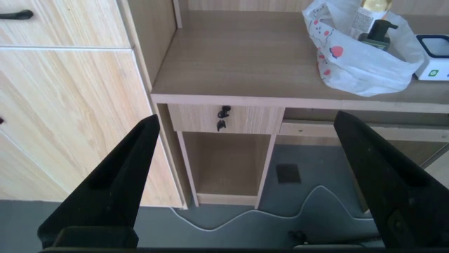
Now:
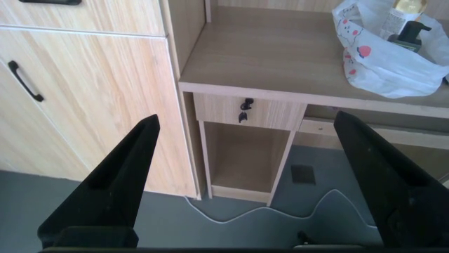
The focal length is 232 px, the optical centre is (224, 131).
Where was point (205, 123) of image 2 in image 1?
[184, 133]
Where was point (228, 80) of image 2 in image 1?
[202, 88]
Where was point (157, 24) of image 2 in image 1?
[121, 36]
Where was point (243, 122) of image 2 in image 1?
[222, 130]
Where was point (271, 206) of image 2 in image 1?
[259, 209]
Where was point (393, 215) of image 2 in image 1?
on the gripper
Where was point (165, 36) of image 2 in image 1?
[131, 47]
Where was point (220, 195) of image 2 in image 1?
[207, 202]
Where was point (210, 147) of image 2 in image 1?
[192, 155]
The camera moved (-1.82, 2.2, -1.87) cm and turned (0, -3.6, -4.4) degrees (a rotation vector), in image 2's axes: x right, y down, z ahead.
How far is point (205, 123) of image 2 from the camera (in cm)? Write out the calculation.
In image 1: (184, 133)
Lens distortion: small
With the camera's turn undone = (184, 133) rotated by (0, 3.6, 4.4) degrees = (199, 130)
Shift in y = 130 − 123 = 7 px, too small to triangulate
Estimated depth ≈ 72.5 cm
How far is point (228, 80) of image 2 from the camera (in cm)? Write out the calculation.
In image 1: (202, 88)
Lens distortion: small
With the camera's turn undone = (202, 88) rotated by (0, 3.6, 4.4) degrees = (220, 87)
Shift in x = 220 − 228 = -8 px, too small to triangulate
Estimated depth ≈ 57.0 cm
